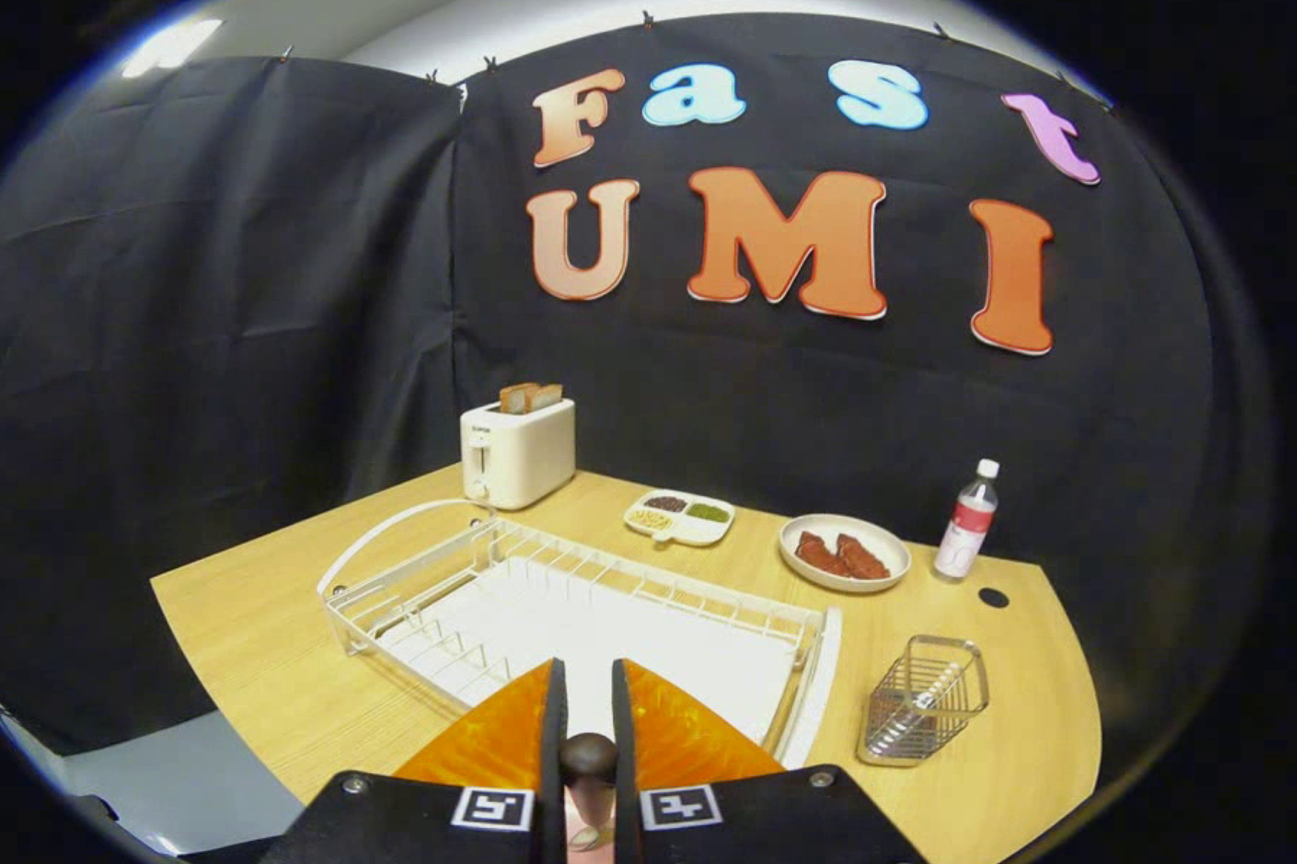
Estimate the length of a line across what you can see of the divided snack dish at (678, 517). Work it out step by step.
True size ≈ 16.5 cm
Opposite edges: (624, 509), (730, 527)
Apparent size = √((730 − 624)² + (527 − 509)²) = 108 px
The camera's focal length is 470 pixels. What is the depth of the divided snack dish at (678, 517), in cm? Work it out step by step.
Distance from the camera = focal length × true size / apparent size = 470 × 16.5 / 108 = 71.8 cm
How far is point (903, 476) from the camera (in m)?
0.682
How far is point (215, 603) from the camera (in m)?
0.432
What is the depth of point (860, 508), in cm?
74.2
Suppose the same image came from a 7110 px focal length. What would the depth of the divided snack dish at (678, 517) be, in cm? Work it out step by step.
Distance from the camera = focal length × true size / apparent size = 7110 × 16.5 / 108 = 1086.2 cm
